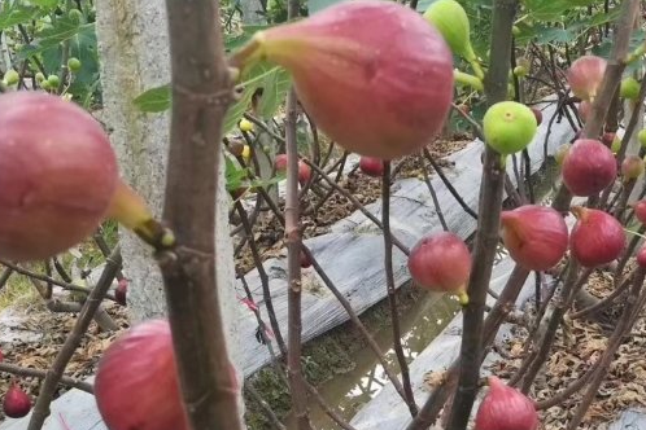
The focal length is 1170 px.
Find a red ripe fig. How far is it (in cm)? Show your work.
Location: (365, 74)
Edges: (257, 33), (448, 113)
Apparent span = √((448 − 257)² + (113 − 33)²) = 207 px
Real span ≈ 6.1 cm
Distance = focal length × real span / apparent span = 1170 × 6.1 / 207 = 34.5 cm
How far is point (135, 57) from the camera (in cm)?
60.1
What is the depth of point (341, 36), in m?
0.342
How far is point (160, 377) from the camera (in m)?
0.398
